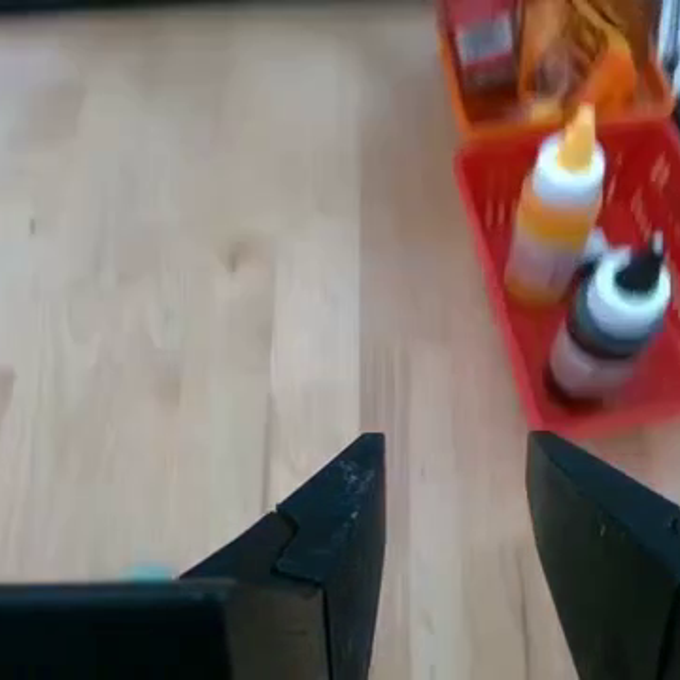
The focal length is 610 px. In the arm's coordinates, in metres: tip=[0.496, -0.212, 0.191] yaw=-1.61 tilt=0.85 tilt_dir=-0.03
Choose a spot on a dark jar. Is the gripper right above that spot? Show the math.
Dark jar: at (611, 331)
Going straight down, the gripper lands at: (424, 588)
Gap right in the picture ~ 0.070 m
Gap up in the picture ~ 0.080 m
Picture right, in the arm's axes = (cos(yaw), sin(yaw)) = (cos(-1.61), sin(-1.61)) = (-0.039, -0.999)
Picture up, in the arm's axes = (-sin(yaw), cos(yaw)) = (0.999, -0.039)
Move = gap right * picture right + gap up * picture up = 0.070 * (-0.039, -0.999) + 0.080 * (0.999, -0.039) = (0.077, -0.073) m
New position = tip + move = (0.496, -0.212) + (0.077, -0.073) = (0.573, -0.285) m
Length of the move = sqrt(0.077**2 + (-0.073)**2) = 0.106 m
Lined up (within 0.02 m)? 0.106 >= 0.02, so no
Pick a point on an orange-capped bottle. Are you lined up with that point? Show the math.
Orange-capped bottle: at (560, 204)
Going straight down, the gripper lands at: (424, 588)
Gap right in the picture ~ 0.057 m
Gap up in the picture ~ 0.135 m
Picture right, in the arm's axes = (cos(yaw), sin(yaw)) = (cos(-1.61), sin(-1.61)) = (-0.039, -0.999)
Picture up, in the arm's axes = (-sin(yaw), cos(yaw)) = (0.999, -0.039)
Move = gap right * picture right + gap up * picture up = 0.057 * (-0.039, -0.999) + 0.135 * (0.999, -0.039) = (0.133, -0.062) m
New position = tip + move = (0.496, -0.212) + (0.133, -0.062) = (0.629, -0.274) m
Length of the move = sqrt(0.133**2 + (-0.062)**2) = 0.147 m
Lined up (within 0.02 m)? 0.147 >= 0.02, so no
